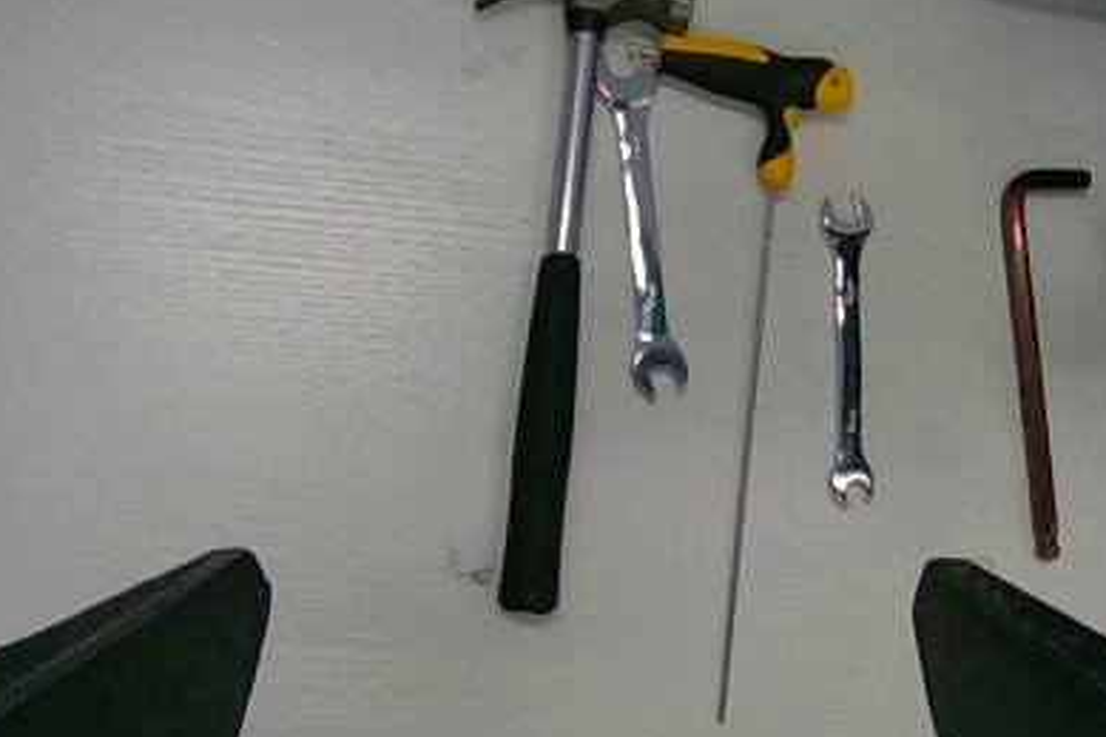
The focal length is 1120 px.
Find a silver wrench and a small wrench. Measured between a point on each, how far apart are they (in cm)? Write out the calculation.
Silver wrench: at (626, 92), depth ≈ 41.8 cm
Small wrench: at (843, 220), depth ≈ 43.3 cm
Gap across the image ≈ 9.5 cm
Depth gap = 43.3 - 41.8 = 1.5 cm
Straight-line distance = √(gap across the image² + depth gap²) = √(9.5² + 1.5²) = 9.6 cm
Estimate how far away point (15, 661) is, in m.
0.10
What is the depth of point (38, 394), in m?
0.36
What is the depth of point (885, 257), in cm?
43.5
